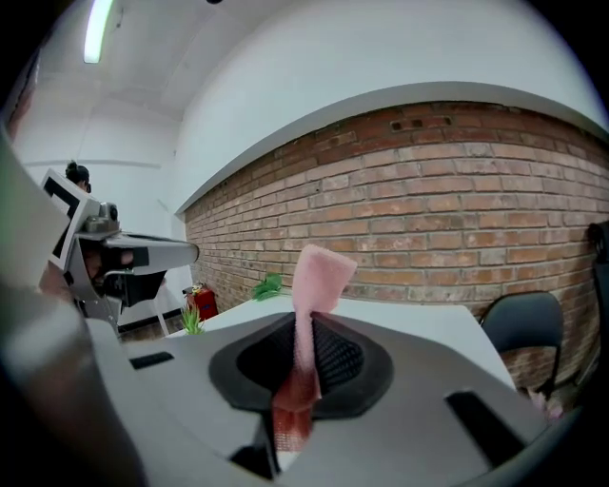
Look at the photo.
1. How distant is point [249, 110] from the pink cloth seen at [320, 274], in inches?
33.5 in.
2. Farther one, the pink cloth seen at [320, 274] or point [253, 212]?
Point [253, 212].
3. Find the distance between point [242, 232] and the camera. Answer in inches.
33.6 in.
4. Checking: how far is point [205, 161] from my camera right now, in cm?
83.0 cm.
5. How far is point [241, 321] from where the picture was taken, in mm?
407 mm.
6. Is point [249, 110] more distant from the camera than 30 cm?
Yes.
